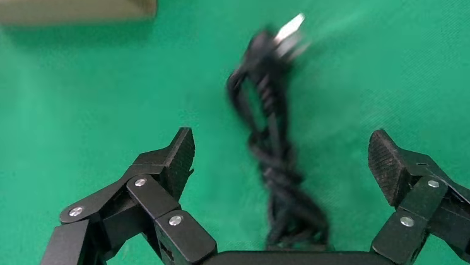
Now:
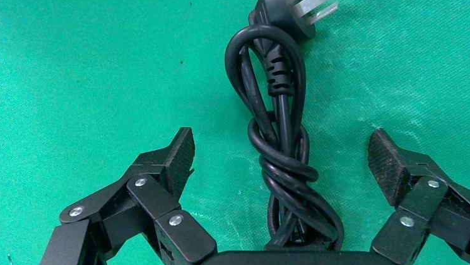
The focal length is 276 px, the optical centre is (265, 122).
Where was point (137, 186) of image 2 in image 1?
on the gripper
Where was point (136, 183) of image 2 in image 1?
on the gripper
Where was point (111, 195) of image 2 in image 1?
on the gripper
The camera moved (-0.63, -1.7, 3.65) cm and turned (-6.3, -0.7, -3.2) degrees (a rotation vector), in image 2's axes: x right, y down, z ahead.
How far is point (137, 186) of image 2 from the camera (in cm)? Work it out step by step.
In image 1: it moves with the camera, so can't triangulate
Estimated depth: about 10.2 cm
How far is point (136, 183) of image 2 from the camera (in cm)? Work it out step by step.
In image 1: it moves with the camera, so can't triangulate
Estimated depth: about 10.3 cm
